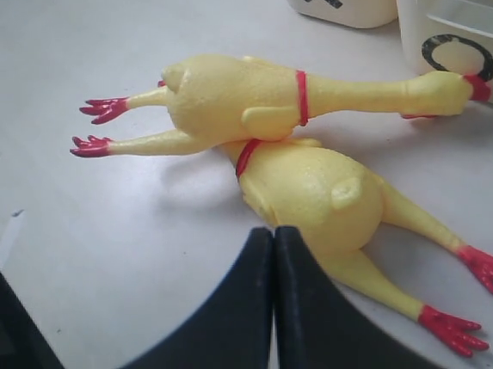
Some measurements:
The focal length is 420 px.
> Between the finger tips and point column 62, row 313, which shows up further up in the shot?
the finger tips
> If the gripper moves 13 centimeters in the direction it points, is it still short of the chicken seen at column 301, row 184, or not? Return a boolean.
true
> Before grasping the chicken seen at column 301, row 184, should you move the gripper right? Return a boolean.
true
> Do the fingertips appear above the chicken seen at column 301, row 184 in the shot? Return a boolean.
false
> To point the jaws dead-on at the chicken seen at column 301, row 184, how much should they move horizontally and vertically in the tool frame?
right 2.3 centimeters, down 6.5 centimeters
